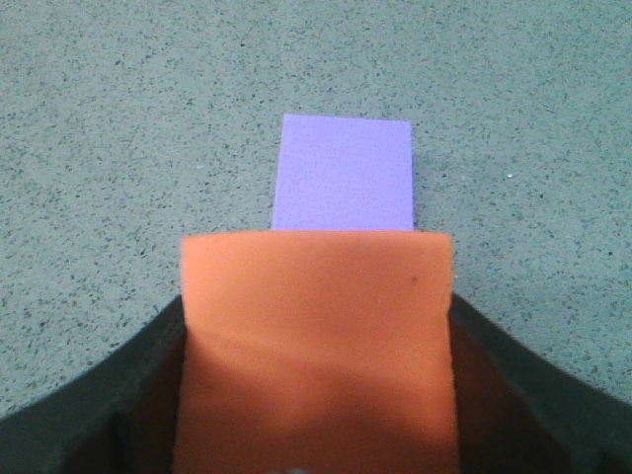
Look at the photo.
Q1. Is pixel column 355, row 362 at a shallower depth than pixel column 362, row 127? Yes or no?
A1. Yes.

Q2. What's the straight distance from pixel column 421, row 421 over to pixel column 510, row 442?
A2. About 0.9in, straight-line.

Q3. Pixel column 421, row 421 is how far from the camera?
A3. About 3.9in from the camera.

